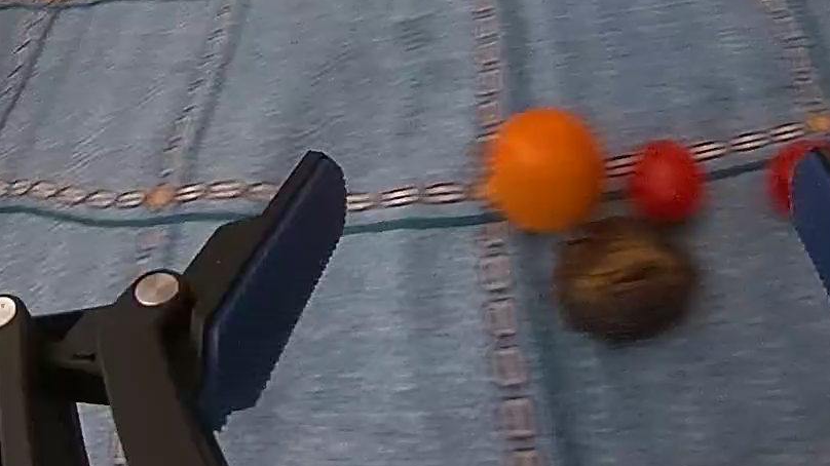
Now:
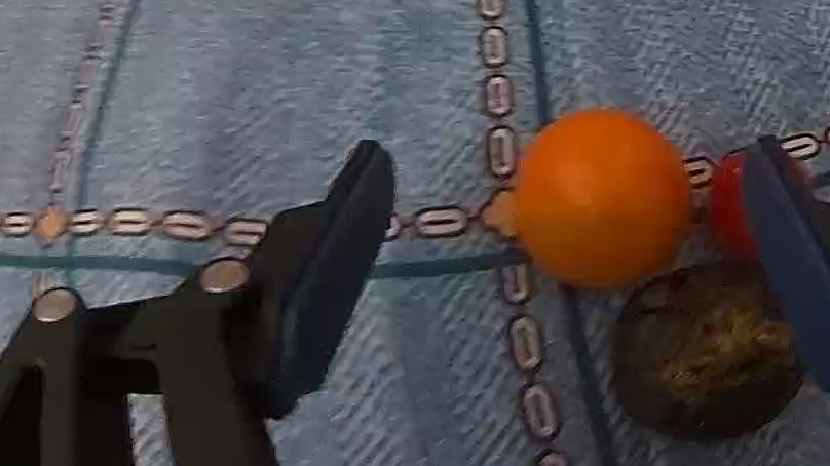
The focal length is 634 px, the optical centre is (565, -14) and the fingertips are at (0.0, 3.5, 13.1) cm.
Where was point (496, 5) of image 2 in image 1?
[492, 55]
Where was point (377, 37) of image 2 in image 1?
[408, 76]
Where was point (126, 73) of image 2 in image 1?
[222, 98]
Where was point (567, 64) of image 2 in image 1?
[540, 92]
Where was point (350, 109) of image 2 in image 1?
[389, 122]
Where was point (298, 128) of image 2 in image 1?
[350, 134]
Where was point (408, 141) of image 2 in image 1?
[426, 142]
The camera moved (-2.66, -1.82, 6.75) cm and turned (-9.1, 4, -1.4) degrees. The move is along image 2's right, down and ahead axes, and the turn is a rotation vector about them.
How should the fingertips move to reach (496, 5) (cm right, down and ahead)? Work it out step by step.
In image 1: (492, 55)
Lens distortion: small
Corrected for the turn = (492, 55) rotated by (9.1, -4, 1.4) degrees = (447, -48)
Shift in y = -48 - 5 = -53 px
Pixels from centre = -48 - (-14) = -34 px
Depth = (focal length * move down - pixels from centre * move ahead) / shift = (634 * (-1.82) - (-34) * 6.75) / (-53) = (-1153.88 - (-229.5)) / (-53) = -924.38 / (-53) = 17.4 cm
Right of the camera = (x - centre x) * depth / focal length = (496 - 565) * 17.4 / 634 = -1.9 cm
Down from the camera = (y - centre y) * depth / focal length = (5 - (-14)) * 17.4 / 634 = 0.5 cm
From the fingertips = (right, down, depth) - fingertips = (-1.9, 0.5, 17.4) - (0.0, 3.5, 13.1) = (-1.9, -3.0, 4.3) cm
Would closing now pinch that exact spot? no
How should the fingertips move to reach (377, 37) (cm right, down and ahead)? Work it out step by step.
In image 1: (408, 76)
Lens distortion: small
Corrected for the turn = (408, 76) rotated by (9.1, -4, 1.4) degrees = (361, -29)
Shift in y = -29 - 37 = -66 px
Pixels from centre = -29 - (-14) = -15 px
Depth = (focal length * move down - pixels from centre * move ahead) / shift = (634 * (-1.82) - (-15) * 6.75) / (-66) = (-1153.88 - (-101.25)) / (-66) = -1052.63 / (-66) = 15.9 cm
Right of the camera: about -4.9 cm
Down from the camera: about 1.3 cm
From the fingertips = (right, down, depth) - fingertips = (-4.9, 1.3, 15.9) - (0.0, 3.5, 13.1) = (-4.9, -2.2, 2.8) cm
Would closing now pinch that exact spot? no
